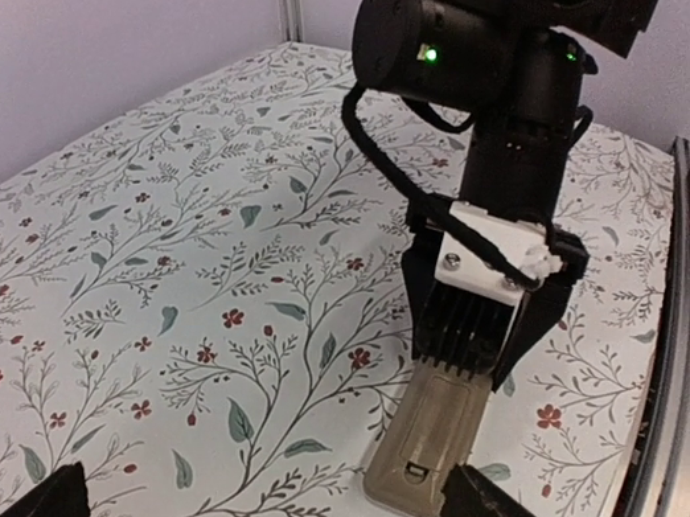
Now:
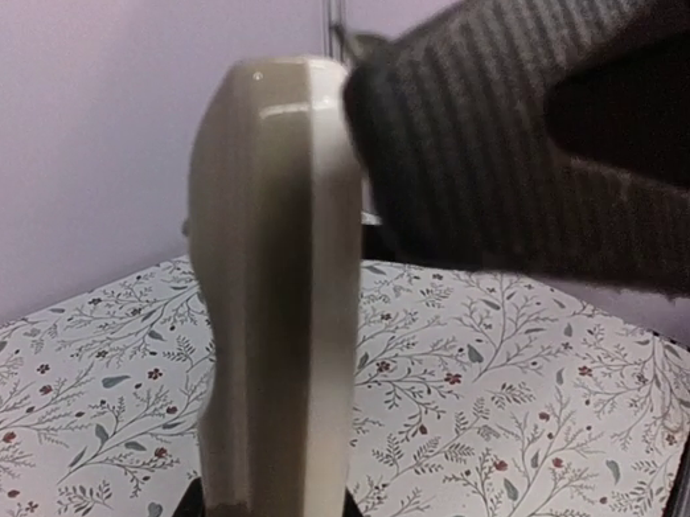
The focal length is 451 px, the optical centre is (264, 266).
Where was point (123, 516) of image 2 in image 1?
[138, 326]
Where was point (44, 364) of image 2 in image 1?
[25, 218]
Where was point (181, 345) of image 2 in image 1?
[164, 169]
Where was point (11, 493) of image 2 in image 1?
[14, 340]
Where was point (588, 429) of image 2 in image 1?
[579, 201]
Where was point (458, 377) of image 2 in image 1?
[444, 161]
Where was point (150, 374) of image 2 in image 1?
[137, 199]
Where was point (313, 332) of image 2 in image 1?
moved
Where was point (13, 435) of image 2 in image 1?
[6, 287]
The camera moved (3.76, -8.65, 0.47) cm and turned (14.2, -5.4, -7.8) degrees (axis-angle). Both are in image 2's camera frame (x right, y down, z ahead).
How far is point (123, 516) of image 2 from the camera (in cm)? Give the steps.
In image 1: (138, 326)
Lens distortion: too large to triangulate
Estimated depth: about 31.4 cm
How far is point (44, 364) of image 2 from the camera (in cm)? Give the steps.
In image 1: (25, 218)
Lens distortion: too large to triangulate
Estimated depth: about 48.6 cm
